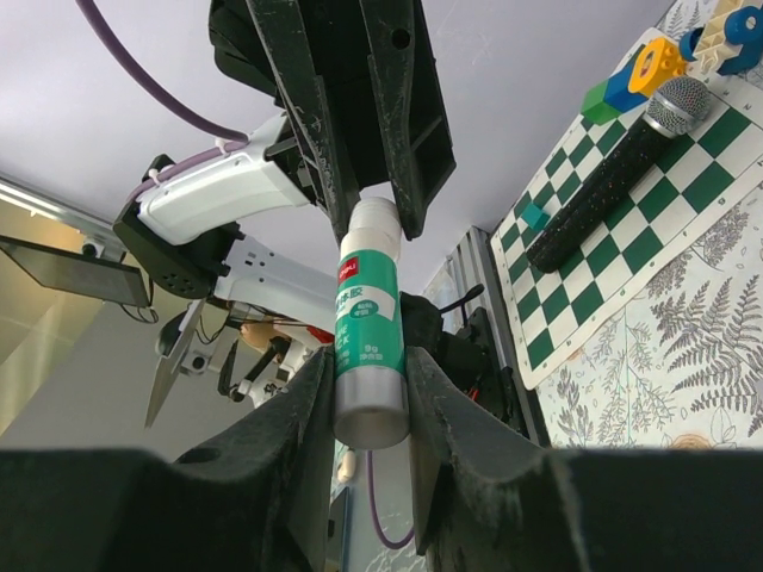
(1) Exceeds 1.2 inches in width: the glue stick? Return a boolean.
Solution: false
